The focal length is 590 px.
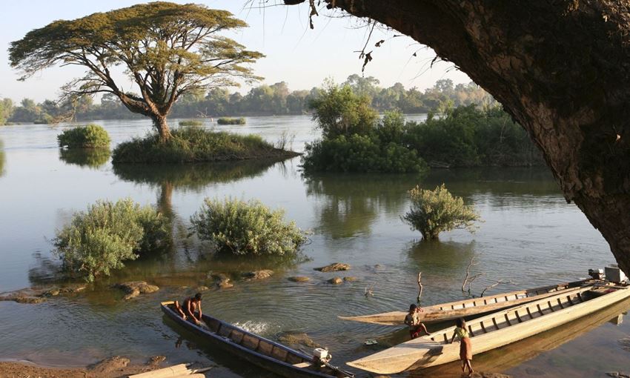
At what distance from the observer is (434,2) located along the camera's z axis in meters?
3.06

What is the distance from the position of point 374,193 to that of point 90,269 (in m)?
17.4

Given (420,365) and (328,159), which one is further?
(328,159)

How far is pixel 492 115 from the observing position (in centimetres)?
4491

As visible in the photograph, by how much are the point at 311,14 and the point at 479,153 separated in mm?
40061

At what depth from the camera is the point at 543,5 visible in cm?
275

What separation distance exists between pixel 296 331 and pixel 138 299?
468cm

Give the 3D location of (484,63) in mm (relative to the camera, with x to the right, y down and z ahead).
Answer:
(859, -637, 3014)

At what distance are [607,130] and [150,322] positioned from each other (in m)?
12.0

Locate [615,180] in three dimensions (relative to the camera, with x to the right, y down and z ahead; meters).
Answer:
(1.37, -0.04, 2.71)

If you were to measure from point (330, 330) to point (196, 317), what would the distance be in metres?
2.77

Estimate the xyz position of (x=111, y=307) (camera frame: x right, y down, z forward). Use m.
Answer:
(-4.86, 2.84, 14.18)

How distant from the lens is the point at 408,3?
3186 millimetres

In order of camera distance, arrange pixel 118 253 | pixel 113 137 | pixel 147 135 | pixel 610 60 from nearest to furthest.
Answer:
pixel 610 60 < pixel 118 253 < pixel 147 135 < pixel 113 137

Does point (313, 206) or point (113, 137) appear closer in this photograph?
point (313, 206)

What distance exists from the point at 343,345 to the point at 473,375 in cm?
253

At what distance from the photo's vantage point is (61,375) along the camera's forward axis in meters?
10.5

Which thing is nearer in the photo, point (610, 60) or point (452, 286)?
point (610, 60)

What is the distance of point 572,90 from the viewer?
2711 millimetres

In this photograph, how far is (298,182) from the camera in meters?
35.7

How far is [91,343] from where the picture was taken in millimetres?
12047

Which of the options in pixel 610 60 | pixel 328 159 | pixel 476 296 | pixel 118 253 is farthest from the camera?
pixel 328 159

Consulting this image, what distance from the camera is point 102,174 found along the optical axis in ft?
136
